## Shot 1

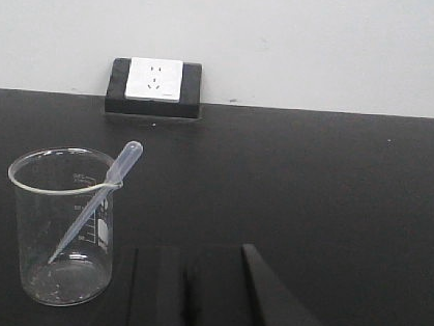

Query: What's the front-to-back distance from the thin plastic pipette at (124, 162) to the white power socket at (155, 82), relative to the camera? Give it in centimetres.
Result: Around 44.8 cm.
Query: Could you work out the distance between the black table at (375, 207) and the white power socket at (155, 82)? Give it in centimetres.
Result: Around 39.7 cm.
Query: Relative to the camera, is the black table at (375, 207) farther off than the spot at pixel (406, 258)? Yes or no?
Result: Yes.
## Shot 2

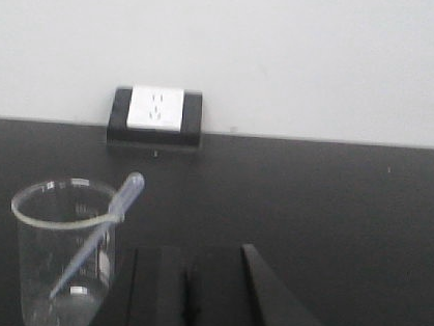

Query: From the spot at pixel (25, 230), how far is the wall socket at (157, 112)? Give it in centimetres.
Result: Around 48.2 cm.
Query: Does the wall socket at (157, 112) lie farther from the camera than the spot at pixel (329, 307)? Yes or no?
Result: Yes.
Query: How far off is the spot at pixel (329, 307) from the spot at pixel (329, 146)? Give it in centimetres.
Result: Around 44.8 cm.
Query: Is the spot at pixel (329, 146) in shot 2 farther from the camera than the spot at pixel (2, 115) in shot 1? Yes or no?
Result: Yes.
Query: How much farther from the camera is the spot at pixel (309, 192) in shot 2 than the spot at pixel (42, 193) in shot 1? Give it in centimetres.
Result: 33.7 cm.
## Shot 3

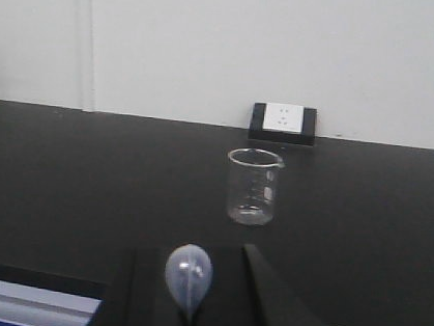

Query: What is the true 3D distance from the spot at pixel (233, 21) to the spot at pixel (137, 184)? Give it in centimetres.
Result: Around 50.7 cm.
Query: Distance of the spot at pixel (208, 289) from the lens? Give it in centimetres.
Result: Around 10.2 cm.
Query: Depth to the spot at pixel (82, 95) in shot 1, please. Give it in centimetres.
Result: Around 85.4 cm.
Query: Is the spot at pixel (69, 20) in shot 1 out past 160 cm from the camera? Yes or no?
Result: No.
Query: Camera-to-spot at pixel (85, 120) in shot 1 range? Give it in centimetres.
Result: Around 74.4 cm.
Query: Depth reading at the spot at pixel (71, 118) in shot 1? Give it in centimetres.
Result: Around 74.9 cm.
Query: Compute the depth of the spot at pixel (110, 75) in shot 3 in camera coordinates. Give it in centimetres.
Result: Around 128.3 cm.
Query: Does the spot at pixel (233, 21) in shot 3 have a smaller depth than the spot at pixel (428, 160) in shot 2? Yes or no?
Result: No.
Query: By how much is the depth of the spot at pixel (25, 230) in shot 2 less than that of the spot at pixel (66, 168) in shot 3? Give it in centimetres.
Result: 58.2 cm.
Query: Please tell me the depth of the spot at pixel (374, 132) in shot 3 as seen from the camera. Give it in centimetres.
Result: Around 121.3 cm.
